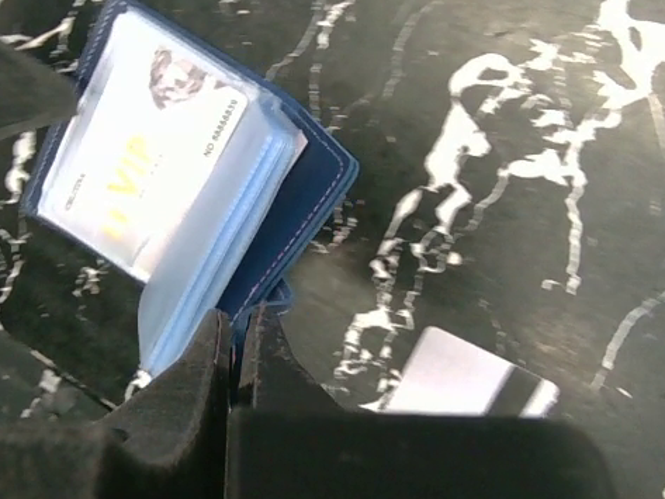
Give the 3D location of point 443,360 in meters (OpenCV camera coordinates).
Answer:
(0.043, 0.044, 0.247)

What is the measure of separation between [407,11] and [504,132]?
2.18 inches

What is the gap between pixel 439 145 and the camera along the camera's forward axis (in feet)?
0.753

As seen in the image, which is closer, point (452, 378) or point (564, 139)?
point (564, 139)

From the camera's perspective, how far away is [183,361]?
10.1 centimetres

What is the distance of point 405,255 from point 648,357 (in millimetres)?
95

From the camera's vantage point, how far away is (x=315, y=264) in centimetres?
24.8

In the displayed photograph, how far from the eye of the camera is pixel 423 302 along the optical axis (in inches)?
9.60

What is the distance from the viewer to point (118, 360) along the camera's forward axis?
0.276m

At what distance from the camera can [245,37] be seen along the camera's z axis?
23.3 cm

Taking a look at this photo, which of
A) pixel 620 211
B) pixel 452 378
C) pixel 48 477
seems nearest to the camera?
pixel 48 477

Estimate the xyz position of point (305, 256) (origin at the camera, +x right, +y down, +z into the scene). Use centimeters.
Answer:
(-1.1, 0.3, 24.8)

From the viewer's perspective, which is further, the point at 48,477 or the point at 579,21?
the point at 579,21

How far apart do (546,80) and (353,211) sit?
82 millimetres

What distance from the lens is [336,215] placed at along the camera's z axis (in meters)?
0.242

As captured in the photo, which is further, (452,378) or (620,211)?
(452,378)

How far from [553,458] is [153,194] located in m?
0.225

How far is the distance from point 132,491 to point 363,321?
208mm

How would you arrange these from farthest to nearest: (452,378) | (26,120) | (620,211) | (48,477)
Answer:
(452,378)
(620,211)
(26,120)
(48,477)

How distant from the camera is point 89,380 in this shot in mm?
281

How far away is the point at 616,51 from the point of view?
21.2 centimetres

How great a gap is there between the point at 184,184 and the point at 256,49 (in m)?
0.059

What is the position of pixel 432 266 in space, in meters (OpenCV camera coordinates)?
(0.038, 0.007, 0.240)
